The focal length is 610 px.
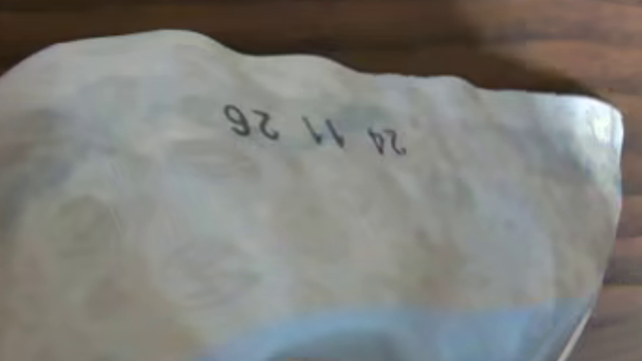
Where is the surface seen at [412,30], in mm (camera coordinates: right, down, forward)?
(17, -27, 111)

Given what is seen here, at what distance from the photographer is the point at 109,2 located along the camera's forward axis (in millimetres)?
94

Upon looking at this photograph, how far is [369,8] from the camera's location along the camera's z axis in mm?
107

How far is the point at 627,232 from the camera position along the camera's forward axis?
13.7 centimetres

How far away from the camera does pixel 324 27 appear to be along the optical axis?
0.345ft

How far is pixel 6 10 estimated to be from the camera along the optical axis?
89mm

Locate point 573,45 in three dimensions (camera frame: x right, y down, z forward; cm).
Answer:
(5.2, -2.7, 12.3)

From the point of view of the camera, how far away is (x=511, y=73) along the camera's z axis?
11.9cm

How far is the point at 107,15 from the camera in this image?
0.094 metres

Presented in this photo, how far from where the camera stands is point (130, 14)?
3.73 inches

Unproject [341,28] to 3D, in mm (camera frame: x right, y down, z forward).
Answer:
(4, -26, 106)

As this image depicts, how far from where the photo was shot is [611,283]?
0.451ft
